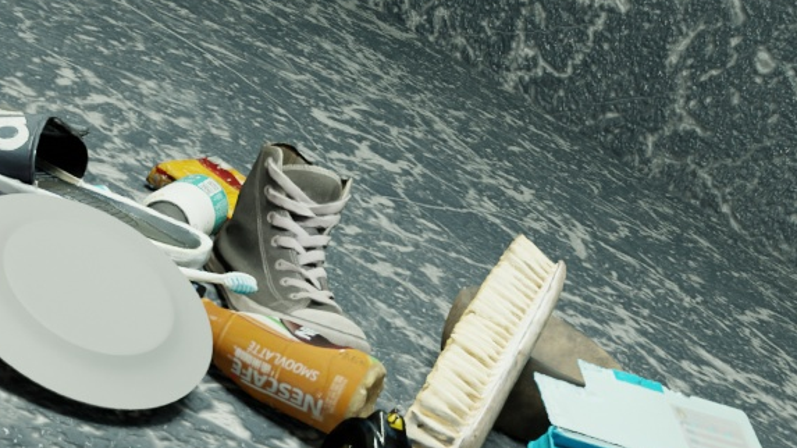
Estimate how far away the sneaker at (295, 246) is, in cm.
97.5
